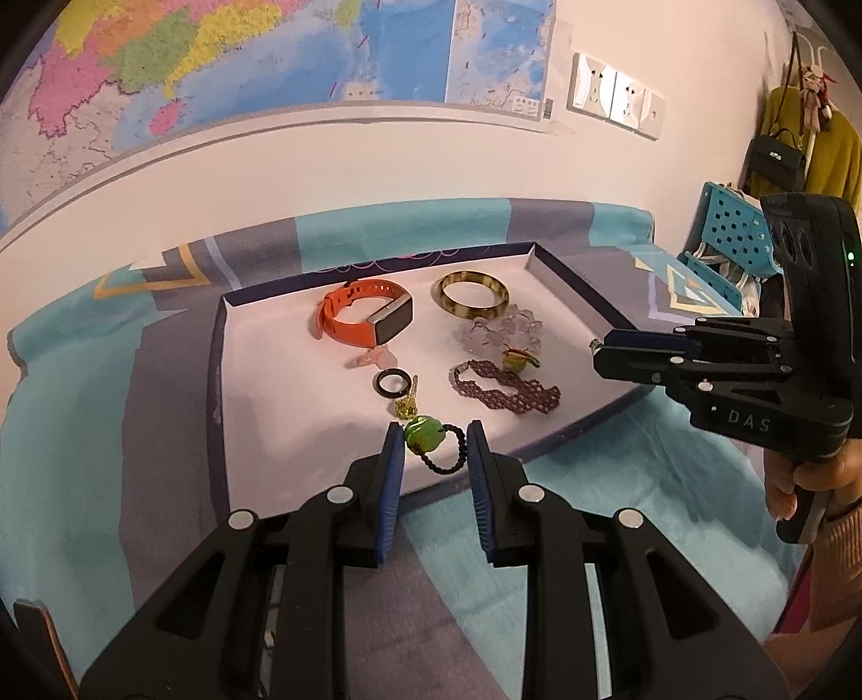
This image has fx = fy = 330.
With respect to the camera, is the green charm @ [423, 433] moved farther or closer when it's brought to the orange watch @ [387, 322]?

Farther.

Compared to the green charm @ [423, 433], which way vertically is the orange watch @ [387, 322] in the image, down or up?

Up.

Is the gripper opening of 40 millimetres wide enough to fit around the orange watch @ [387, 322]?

Nope.

